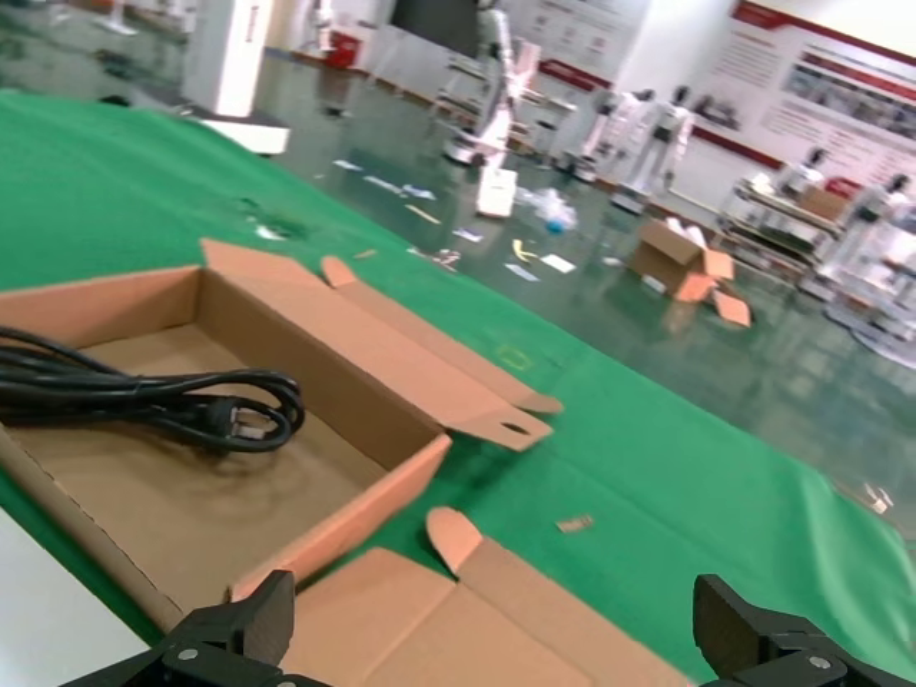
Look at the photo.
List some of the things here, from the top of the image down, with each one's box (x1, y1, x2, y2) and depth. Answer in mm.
wall poster: [504, 0, 648, 90], 6887 mm
wall poster: [696, 1, 916, 185], 6160 mm
red bin: [325, 31, 362, 69], 7655 mm
metal cart: [713, 179, 842, 285], 6298 mm
open cardboard box: [628, 219, 751, 326], 3991 mm
open cardboard box: [0, 242, 561, 630], 386 mm
black power cable: [0, 326, 305, 455], 296 mm
open cardboard box: [282, 508, 688, 687], 272 mm
brown cardboard scrap: [557, 515, 594, 534], 410 mm

